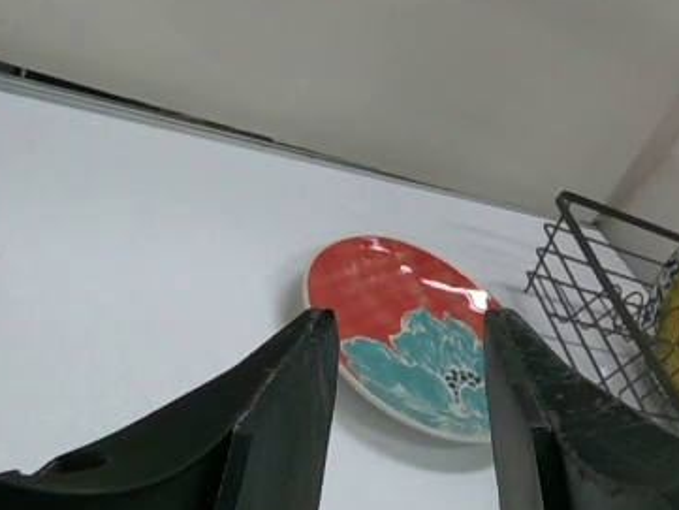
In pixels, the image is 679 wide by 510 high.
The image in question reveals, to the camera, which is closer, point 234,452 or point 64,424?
point 234,452

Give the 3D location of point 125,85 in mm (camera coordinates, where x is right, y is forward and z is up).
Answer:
(-194, 699, 155)

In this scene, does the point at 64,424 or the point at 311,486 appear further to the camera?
the point at 64,424

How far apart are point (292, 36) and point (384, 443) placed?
404mm

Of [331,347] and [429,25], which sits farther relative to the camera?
[429,25]

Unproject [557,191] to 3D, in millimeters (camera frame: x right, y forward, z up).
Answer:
(301, 987, 88)

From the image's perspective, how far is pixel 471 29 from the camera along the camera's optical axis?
0.77 meters

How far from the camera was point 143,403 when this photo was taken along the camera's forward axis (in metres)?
0.45

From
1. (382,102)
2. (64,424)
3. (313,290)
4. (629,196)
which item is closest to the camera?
(64,424)

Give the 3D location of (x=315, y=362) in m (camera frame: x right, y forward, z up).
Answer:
(-0.004, 0.124, -0.018)

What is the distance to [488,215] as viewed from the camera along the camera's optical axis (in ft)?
2.77

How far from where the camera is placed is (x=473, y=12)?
2.468 feet

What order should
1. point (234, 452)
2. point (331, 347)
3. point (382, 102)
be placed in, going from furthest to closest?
point (382, 102) → point (331, 347) → point (234, 452)

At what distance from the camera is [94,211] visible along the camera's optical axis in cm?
55.2

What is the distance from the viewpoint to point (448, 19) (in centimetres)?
75.1

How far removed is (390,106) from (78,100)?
1.038 ft

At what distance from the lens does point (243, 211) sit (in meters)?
0.64

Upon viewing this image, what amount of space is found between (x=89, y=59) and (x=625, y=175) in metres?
0.71

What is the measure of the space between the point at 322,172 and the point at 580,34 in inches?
13.52

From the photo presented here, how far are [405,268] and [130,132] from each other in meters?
0.26

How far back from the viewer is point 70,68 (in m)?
0.67

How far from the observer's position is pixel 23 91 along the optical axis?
63.1cm

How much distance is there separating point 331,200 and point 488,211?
228mm
